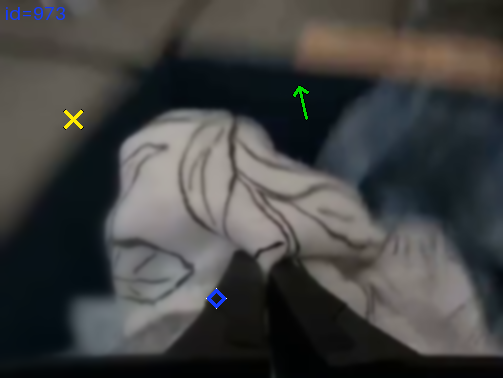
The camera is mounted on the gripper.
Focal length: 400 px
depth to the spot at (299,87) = 0.26 meters
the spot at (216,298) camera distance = 0.08 meters
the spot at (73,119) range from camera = 1.69 meters
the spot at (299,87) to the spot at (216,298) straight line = 0.21 meters
